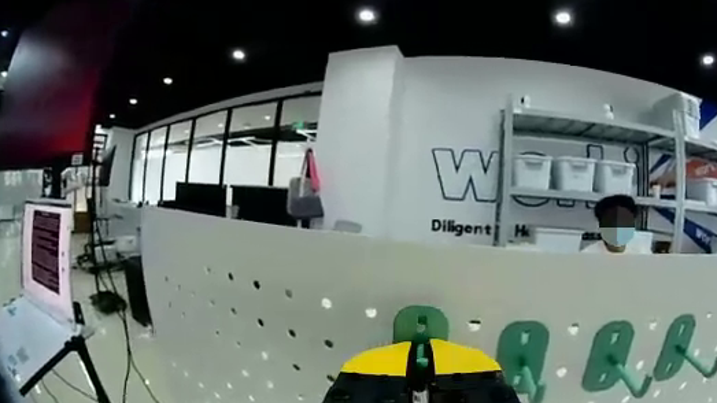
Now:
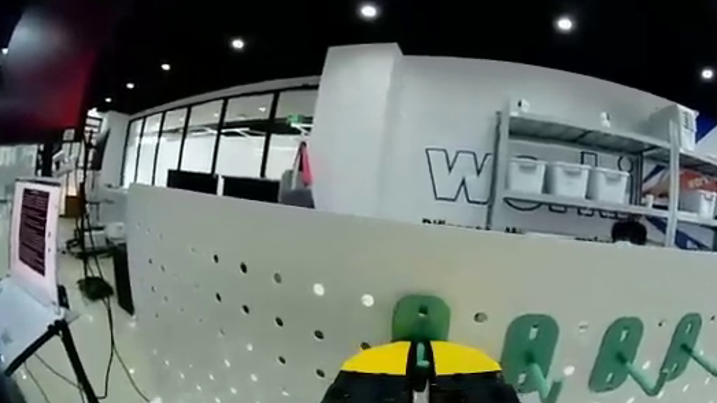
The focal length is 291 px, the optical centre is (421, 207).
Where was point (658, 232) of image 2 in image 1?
[667, 222]
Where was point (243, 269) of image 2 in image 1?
[256, 285]
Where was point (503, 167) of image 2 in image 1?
[509, 165]
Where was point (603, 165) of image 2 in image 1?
[609, 157]
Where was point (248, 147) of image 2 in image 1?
[255, 155]
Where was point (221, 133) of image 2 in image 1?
[227, 143]
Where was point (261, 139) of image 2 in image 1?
[267, 147]
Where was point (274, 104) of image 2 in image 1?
[279, 112]
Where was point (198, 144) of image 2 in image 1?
[204, 155]
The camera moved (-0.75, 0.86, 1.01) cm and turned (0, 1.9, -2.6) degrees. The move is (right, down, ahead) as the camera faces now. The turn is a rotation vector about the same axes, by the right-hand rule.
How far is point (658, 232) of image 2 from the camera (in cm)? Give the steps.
In image 1: (667, 222)
Lens distortion: too large to triangulate
Depth ~ 220.6 cm
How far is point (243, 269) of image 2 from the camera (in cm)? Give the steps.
In image 1: (256, 285)
Lens distortion: too large to triangulate
Depth ~ 14.1 cm
